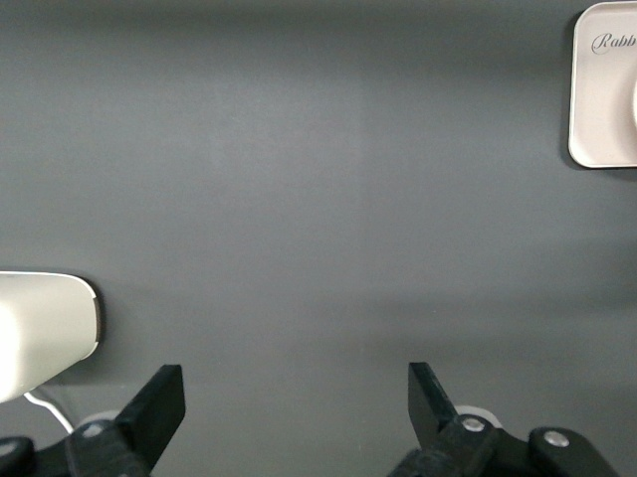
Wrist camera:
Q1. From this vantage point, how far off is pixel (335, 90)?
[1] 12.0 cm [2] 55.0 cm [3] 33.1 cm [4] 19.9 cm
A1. 2

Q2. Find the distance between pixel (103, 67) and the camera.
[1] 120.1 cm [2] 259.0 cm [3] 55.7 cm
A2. 3

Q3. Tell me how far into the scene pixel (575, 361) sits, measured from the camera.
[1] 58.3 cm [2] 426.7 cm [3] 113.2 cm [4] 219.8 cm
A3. 1

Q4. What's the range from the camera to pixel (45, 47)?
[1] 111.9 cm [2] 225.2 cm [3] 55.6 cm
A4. 3

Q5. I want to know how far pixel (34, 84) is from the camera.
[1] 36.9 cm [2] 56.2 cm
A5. 2

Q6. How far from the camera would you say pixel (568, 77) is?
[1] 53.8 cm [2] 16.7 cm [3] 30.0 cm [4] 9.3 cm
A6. 1

